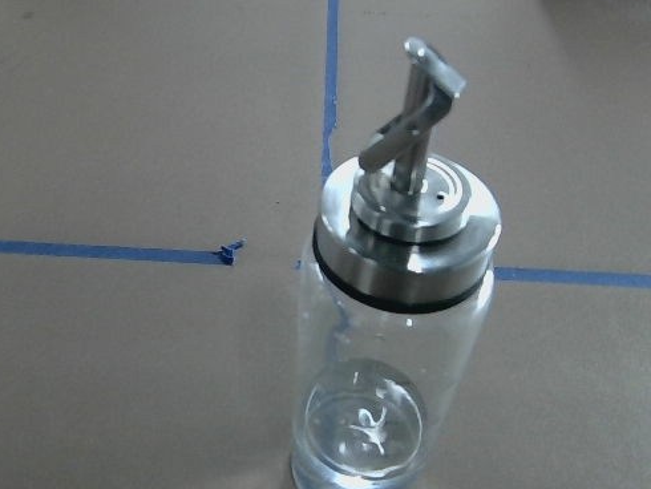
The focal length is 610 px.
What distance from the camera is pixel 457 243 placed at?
0.543 feet

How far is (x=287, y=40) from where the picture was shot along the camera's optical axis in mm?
560

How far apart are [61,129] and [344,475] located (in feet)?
1.118

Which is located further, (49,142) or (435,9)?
(435,9)

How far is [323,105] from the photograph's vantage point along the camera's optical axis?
49.4 cm

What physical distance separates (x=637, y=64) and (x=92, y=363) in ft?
1.721

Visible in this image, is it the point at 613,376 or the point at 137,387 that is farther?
the point at 613,376

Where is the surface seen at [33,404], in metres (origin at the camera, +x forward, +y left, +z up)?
(0.299, 0.146, -0.080)

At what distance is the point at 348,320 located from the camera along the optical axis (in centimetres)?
17.7

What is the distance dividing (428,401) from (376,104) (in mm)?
338

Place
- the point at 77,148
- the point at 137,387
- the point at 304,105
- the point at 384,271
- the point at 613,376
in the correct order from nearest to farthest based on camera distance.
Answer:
1. the point at 384,271
2. the point at 137,387
3. the point at 613,376
4. the point at 77,148
5. the point at 304,105

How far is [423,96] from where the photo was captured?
147 millimetres

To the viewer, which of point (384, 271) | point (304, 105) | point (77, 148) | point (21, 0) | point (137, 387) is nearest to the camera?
point (384, 271)

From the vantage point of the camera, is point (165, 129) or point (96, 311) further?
point (165, 129)

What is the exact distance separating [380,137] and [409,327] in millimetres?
53

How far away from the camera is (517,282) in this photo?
1.247 ft

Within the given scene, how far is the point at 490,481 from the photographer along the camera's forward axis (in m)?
0.293

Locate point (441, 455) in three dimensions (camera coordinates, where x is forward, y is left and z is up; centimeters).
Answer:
(30.0, -5.6, -10.2)

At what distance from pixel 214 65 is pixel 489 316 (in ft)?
1.038

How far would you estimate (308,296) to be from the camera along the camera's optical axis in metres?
0.191

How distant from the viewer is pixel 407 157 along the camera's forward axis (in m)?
0.161

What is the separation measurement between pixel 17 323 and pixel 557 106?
432mm

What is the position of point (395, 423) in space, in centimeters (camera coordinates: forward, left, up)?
(21.2, -2.4, -6.1)
